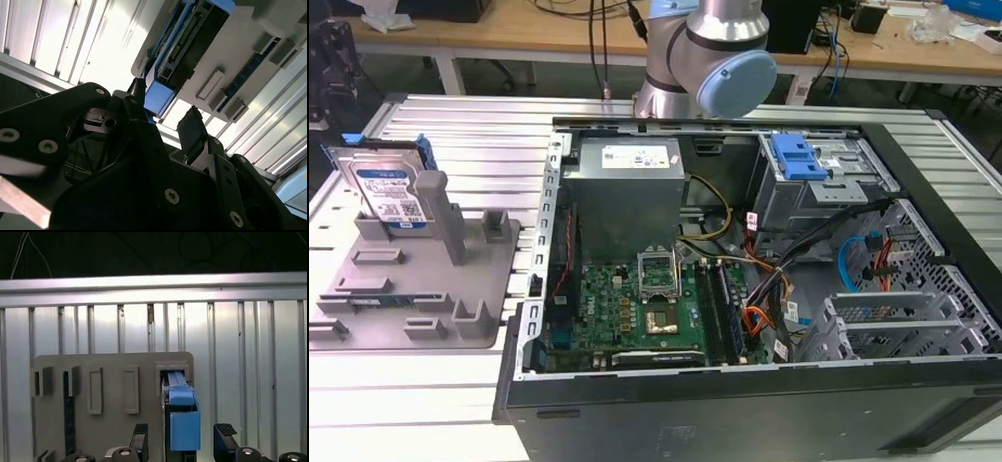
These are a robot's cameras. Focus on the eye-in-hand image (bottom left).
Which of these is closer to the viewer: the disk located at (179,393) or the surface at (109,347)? the disk located at (179,393)
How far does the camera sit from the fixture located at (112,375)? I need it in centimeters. 31.9 centimeters
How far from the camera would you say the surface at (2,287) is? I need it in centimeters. 33.4 centimeters
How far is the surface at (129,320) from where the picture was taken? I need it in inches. 12.9 inches
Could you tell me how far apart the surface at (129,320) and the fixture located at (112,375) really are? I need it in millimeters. 74 millimeters
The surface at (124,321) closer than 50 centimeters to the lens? yes
